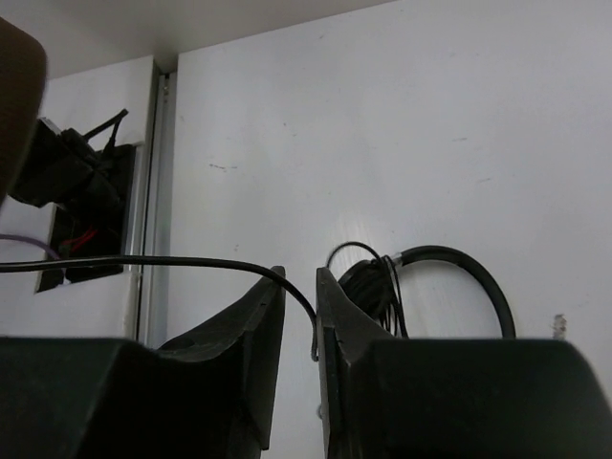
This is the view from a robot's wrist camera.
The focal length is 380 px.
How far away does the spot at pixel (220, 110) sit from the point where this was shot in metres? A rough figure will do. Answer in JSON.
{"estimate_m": 0.55}

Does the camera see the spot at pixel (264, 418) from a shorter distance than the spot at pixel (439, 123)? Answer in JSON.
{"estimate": true}

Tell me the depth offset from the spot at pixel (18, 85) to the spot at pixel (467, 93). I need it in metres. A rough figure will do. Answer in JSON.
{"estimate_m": 0.37}

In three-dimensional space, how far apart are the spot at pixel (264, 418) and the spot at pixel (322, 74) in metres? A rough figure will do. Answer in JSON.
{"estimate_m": 0.53}

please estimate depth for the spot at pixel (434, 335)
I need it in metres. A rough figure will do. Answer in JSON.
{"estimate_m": 0.36}

